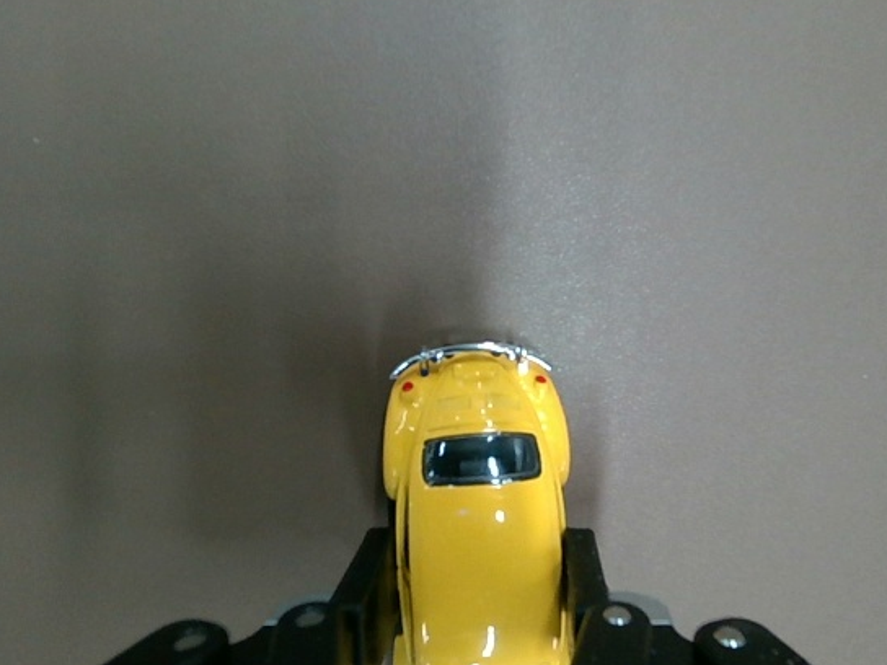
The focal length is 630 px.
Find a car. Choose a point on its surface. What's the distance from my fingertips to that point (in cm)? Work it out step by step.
Where the fingertips would meet: at (479, 563), depth ≈ 16.4 cm
Car: at (475, 427), depth ≈ 14.0 cm
Ahead = object depth − fingertip depth = 14.0 − 16.4 = -2.4 cm
Right of the fingertips ≈ 0.1 cm
Down from the fingertips ≈ -4.0 cm
Straight-line distance = √(ahead² + right² + down²) = √((-2.4)² + 0.1² + (-4.0)²) = 4.7 cm
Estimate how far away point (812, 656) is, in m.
0.17
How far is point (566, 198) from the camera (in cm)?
15.4
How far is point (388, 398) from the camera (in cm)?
15.5
